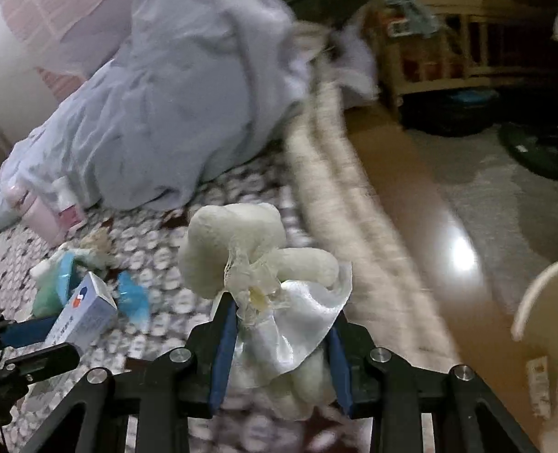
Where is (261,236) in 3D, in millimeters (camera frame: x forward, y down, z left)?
(129, 5, 8)

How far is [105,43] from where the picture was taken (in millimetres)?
372

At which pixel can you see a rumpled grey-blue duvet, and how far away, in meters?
[189,97], 0.254 meters

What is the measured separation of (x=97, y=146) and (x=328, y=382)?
1.287 feet

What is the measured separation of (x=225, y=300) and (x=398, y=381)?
0.069 meters

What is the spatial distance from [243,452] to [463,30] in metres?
1.100

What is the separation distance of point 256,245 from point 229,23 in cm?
22.3

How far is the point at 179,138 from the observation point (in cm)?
27.9

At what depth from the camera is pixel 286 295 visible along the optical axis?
102 mm

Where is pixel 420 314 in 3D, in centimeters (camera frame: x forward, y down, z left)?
(14.6, 5.1, -8.3)

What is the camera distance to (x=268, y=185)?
31.0 cm

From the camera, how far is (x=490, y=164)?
0.767 meters

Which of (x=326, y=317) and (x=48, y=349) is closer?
(x=326, y=317)

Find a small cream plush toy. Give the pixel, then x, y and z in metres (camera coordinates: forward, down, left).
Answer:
(253,252), at (0.123, 0.012, 0.011)

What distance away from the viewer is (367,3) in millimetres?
314

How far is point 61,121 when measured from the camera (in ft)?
1.303

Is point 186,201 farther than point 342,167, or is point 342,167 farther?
point 186,201

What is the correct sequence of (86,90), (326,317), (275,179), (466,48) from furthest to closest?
(466,48), (86,90), (275,179), (326,317)

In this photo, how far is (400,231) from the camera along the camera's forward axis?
216 millimetres
